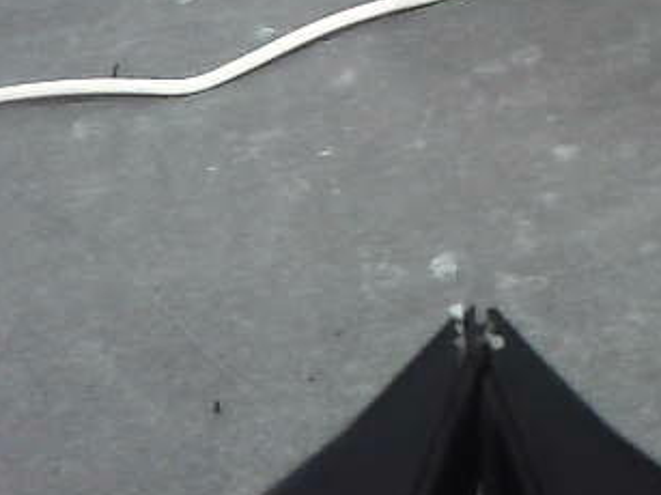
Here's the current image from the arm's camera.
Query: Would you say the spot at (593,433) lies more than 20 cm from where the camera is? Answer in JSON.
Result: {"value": false}
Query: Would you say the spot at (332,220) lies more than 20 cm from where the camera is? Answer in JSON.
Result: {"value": true}
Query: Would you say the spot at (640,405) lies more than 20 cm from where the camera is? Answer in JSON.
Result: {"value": true}
